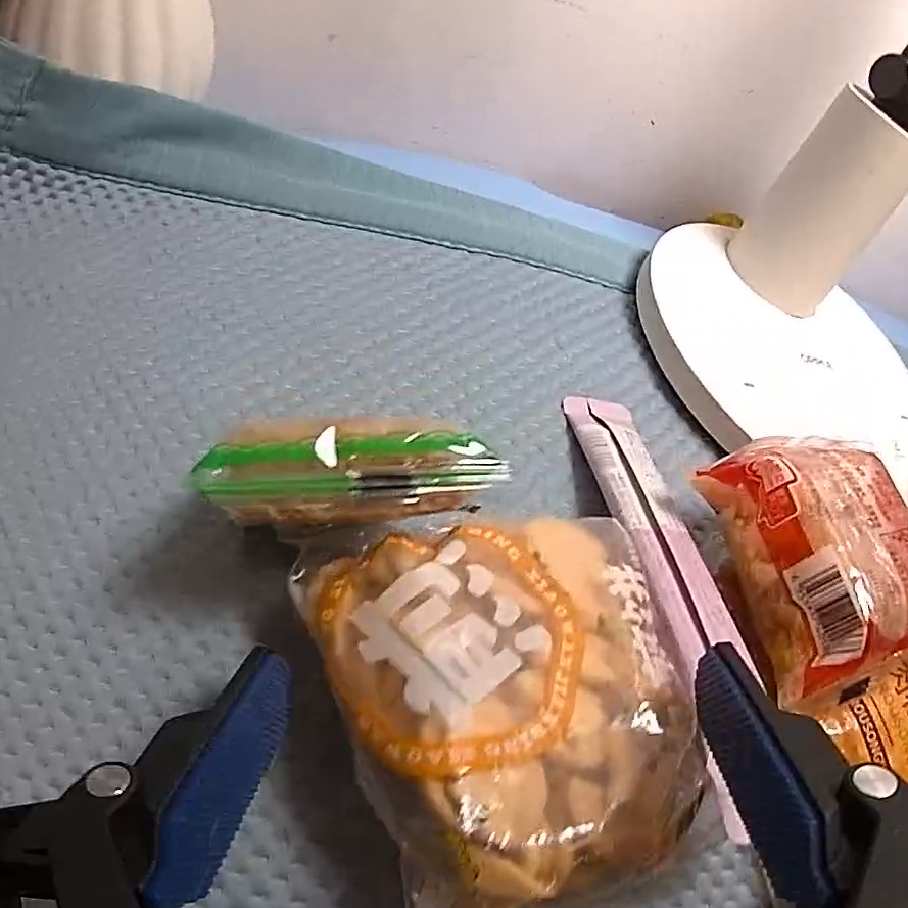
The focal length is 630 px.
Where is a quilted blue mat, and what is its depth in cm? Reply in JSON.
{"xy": [31, 329], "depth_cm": 14.7}
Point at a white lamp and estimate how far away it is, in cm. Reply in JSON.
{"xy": [797, 349], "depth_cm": 23.1}
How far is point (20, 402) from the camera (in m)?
0.14
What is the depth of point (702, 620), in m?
0.14
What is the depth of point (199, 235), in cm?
18.3
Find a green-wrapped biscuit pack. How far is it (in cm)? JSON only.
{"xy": [347, 472], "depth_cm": 10.6}
